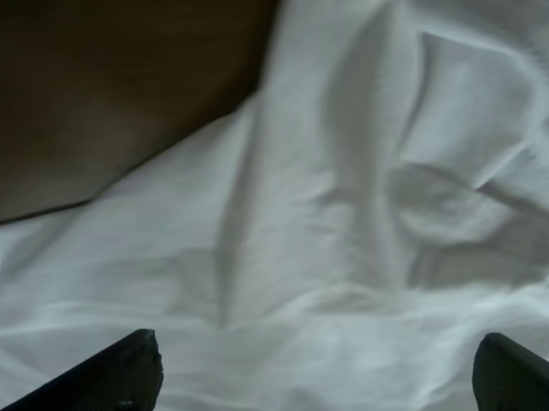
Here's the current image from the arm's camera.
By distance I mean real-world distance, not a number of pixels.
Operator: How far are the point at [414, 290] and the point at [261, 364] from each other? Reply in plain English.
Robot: Just about 11.7 cm.
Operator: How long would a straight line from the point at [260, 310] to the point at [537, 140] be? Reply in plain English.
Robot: roughly 16.4 cm
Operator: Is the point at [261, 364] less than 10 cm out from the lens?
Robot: No.
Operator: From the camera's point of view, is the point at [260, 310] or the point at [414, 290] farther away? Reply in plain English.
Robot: The point at [260, 310], by depth.
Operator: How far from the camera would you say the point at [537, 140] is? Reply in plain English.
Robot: That's 14.5 cm.
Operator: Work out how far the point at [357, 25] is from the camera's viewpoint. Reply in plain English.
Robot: I'd estimate 14.0 cm.
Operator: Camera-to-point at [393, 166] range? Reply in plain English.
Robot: About 16.7 cm.
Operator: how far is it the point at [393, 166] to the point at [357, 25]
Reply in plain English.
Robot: ~5.8 cm
